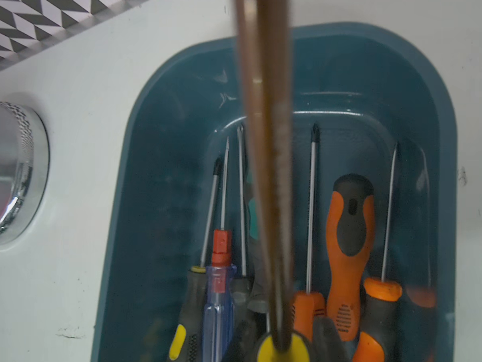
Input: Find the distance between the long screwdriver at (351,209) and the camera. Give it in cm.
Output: 14.4 centimeters from the camera.
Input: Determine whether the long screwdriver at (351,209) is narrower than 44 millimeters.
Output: Yes.
